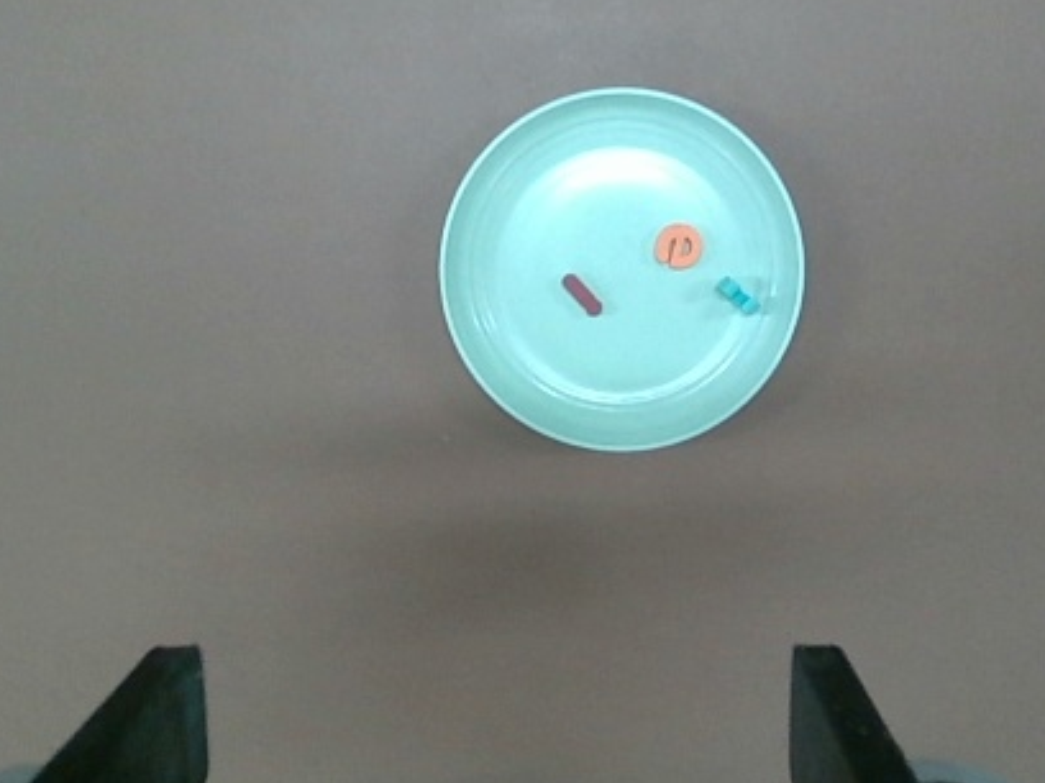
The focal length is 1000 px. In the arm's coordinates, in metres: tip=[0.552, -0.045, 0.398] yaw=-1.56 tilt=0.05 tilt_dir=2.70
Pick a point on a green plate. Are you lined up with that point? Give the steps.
Green plate: pixel (575, 193)
Spot straight below the gripper: (559, 313)
Offset right in the image: about 0.010 m
Offset up in the image: about 0.067 m
Image right, in the arm's axes = (cos(yaw), sin(yaw)) = (cos(-1.56), sin(-1.56)) = (0.011, -1.000)
Image up, in the arm's axes = (-sin(yaw), cos(yaw)) = (1.000, 0.011)
Move = offset right * image right + offset up * image up = 0.010 * (0.011, -1.000) + 0.067 * (1.000, 0.011) = (0.067, -0.009) m
Goal = tip + move = (0.552, -0.045) + (0.067, -0.009) = (0.619, -0.054) m
Length of the move = sqrt(0.067^2 + (-0.009)^2) = 0.068 m
Lined up (within 0.02 m)? 0.068 >= 0.02, so no
